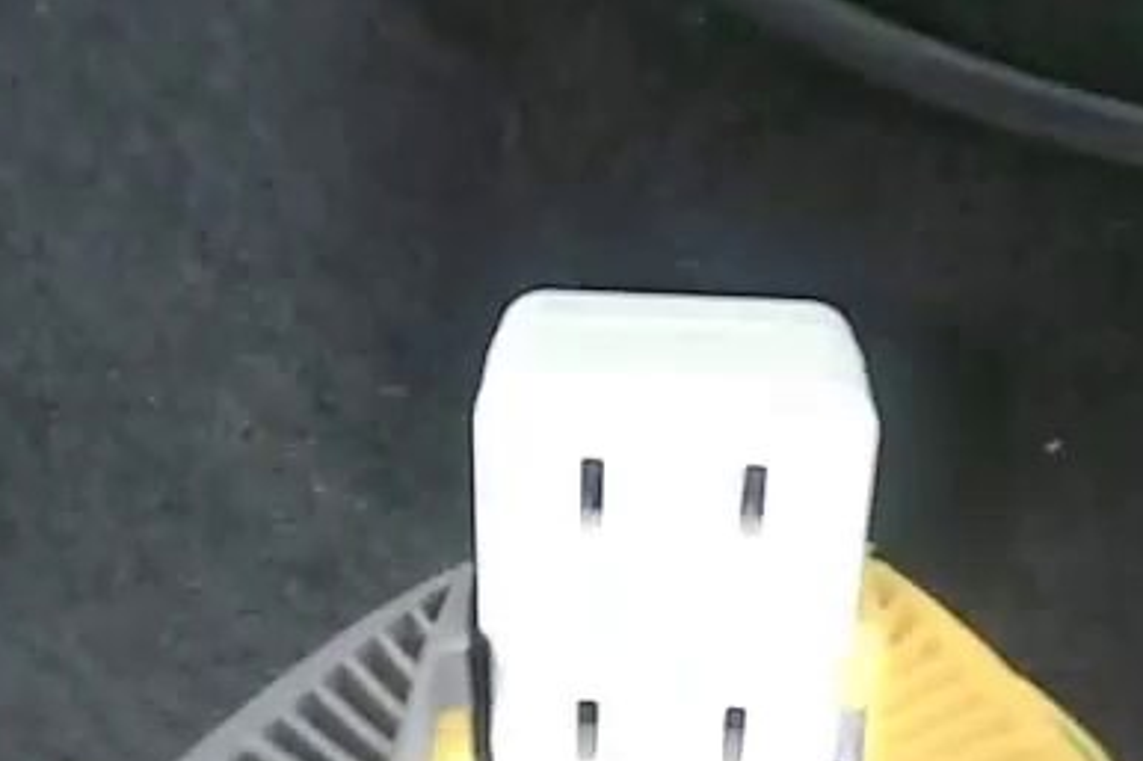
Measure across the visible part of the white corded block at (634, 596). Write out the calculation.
Physical span ~ 2.8 cm
Edge pixels: (477, 591), (853, 604)
Apparent span = sqrt((853 - 477)**2 + (604 - 591)**2) = 376 px
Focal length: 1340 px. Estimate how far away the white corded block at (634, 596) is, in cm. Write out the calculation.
Distance from the camera = focal length * physical span / apparent span = 1340 * 2.8 / 376 = 10.0 cm
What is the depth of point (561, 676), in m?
0.104
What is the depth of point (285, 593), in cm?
13.2
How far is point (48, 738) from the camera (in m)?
0.140
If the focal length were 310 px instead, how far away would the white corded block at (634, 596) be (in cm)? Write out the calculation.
Distance from the camera = focal length * physical span / apparent span = 310 * 2.8 / 376 = 2.3 cm
